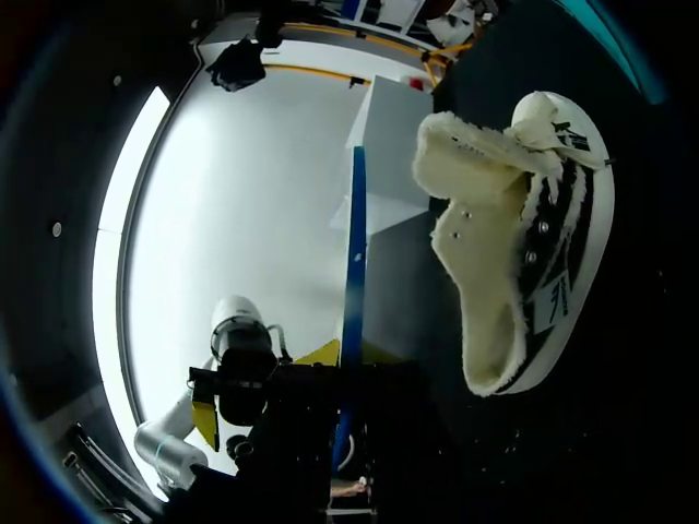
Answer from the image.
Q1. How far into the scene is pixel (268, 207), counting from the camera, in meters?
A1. ~1.502 meters.

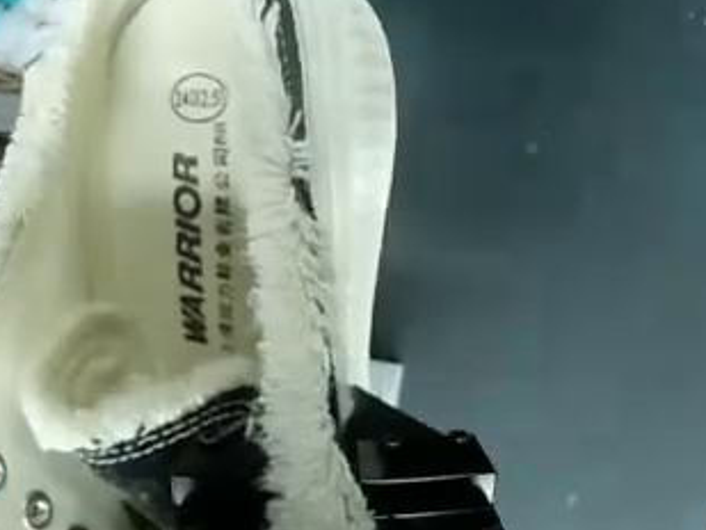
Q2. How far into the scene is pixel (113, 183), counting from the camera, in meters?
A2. ~0.108 meters.

